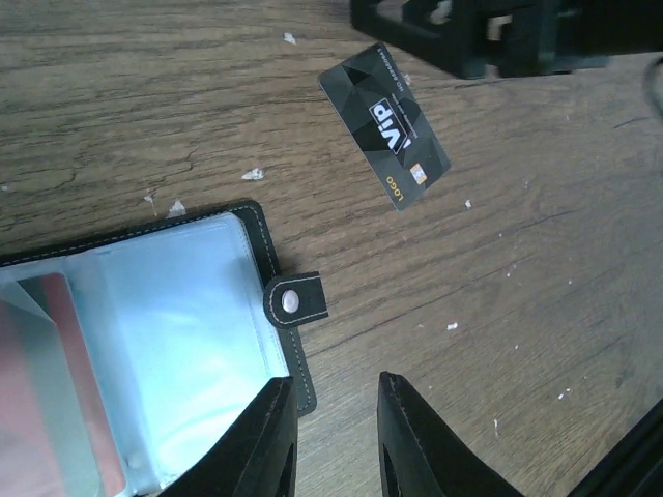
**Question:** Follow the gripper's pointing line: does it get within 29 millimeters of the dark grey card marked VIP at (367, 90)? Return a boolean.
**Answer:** false

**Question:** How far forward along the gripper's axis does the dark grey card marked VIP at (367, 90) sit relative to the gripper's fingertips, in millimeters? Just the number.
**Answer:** 172

